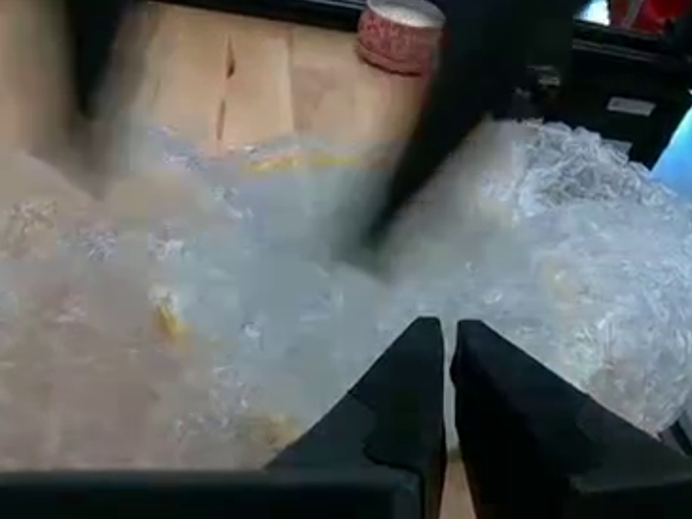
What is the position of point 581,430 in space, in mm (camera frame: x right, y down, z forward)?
(26, 19, 65)

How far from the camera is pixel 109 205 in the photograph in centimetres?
25.1

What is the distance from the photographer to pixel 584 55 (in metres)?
0.474

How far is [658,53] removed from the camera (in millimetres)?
495

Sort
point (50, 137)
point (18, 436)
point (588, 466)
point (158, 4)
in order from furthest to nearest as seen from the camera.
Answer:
point (158, 4) > point (50, 137) > point (18, 436) > point (588, 466)

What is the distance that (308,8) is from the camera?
17.03 inches

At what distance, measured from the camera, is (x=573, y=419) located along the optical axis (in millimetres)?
68

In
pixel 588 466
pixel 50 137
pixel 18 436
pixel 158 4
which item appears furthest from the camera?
pixel 158 4

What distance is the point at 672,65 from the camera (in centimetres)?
48.1

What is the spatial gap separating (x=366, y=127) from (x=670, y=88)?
0.301 m

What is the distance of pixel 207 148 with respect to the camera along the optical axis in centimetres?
30.9

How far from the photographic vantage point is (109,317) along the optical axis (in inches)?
8.29

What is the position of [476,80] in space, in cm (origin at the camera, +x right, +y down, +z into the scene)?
(2.0, -2.8, 9.3)

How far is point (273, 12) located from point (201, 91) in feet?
0.387

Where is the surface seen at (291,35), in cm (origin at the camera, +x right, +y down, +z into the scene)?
(-3.7, -15.4, 42.1)

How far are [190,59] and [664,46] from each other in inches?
15.39

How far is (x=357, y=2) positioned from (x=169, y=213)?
0.276 m

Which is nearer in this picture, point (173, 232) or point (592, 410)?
point (592, 410)

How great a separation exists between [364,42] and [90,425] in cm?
30.8

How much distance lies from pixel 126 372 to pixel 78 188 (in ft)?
0.333

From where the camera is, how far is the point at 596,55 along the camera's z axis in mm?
473

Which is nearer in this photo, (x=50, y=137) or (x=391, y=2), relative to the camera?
(x=50, y=137)

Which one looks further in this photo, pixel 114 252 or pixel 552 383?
pixel 114 252
